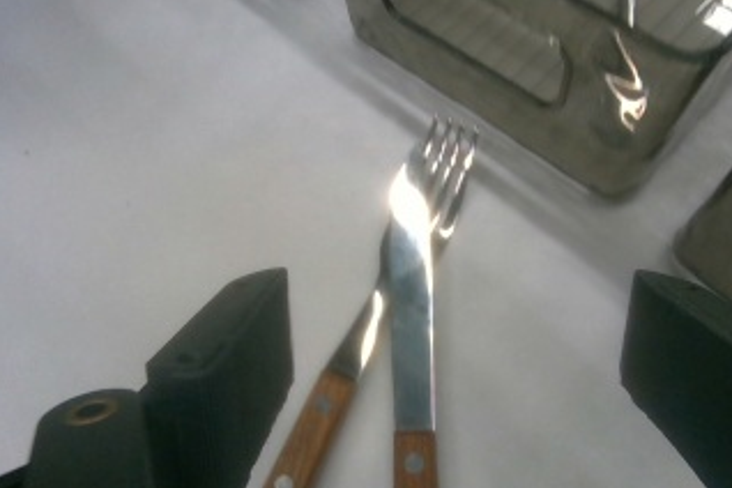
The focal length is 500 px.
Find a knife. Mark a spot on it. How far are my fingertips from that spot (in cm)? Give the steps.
Where the fingertips would meet: at (450, 294), depth ≈ 11.2 cm
Knife: at (410, 252), depth ≈ 19.3 cm
Forward = object depth - fingertip depth = 19.3 - 11.2 = 8.1 cm
Right of the fingertips ≈ -0.9 cm
Down from the fingertips ≈ -1.1 cm
Distance = √(forward² + right² + down²) = √(8.1² + (-0.9)² + (-1.1)²) = 8.2 cm
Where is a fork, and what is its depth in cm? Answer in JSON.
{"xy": [440, 155], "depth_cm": 20.8}
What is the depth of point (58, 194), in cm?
22.4
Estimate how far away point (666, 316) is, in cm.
8.5
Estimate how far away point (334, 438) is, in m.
0.171
